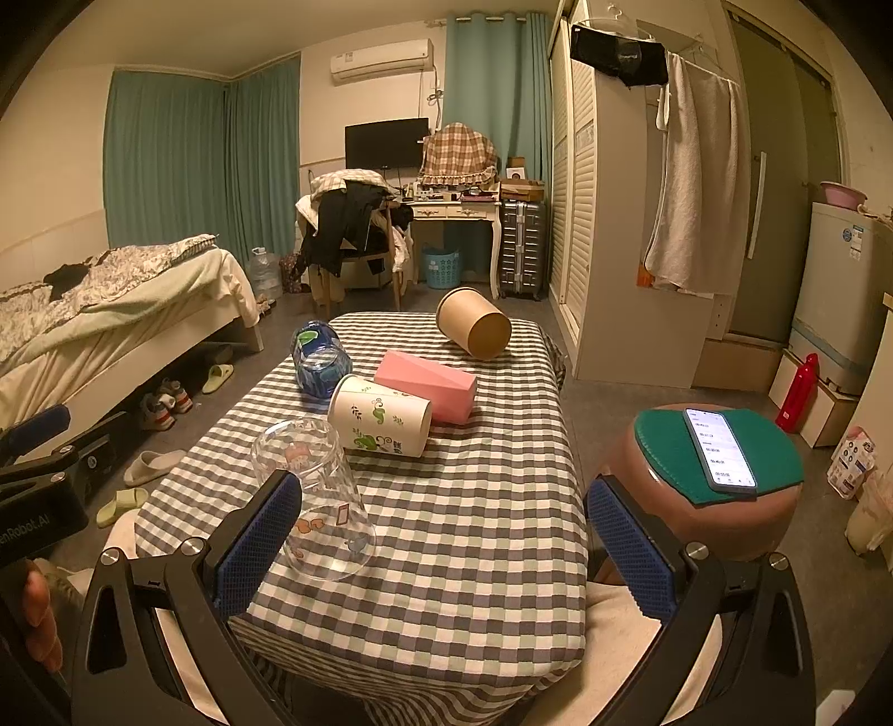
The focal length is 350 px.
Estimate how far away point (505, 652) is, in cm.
15.4
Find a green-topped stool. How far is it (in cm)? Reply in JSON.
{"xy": [652, 459], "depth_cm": 36.0}
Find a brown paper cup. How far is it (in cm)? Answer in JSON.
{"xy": [469, 319], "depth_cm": 46.6}
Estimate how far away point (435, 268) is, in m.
2.615
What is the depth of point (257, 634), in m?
0.163
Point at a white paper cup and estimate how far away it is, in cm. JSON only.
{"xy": [373, 417], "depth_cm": 28.9}
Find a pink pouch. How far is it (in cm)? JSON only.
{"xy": [451, 389], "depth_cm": 33.6}
